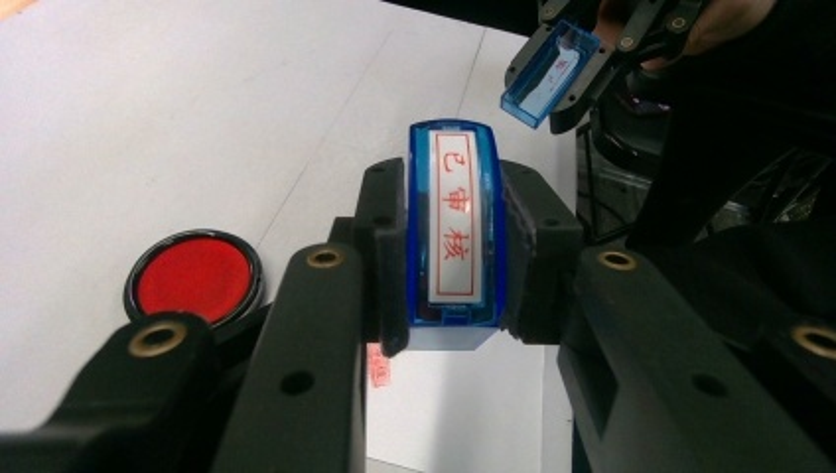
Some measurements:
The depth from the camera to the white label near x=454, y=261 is 98 millimetres.
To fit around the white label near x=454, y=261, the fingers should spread 11 millimetres.
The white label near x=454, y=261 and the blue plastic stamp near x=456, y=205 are 13 millimetres apart.
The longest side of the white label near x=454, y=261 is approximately 43 millimetres.
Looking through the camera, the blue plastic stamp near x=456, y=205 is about 101 millimetres away.
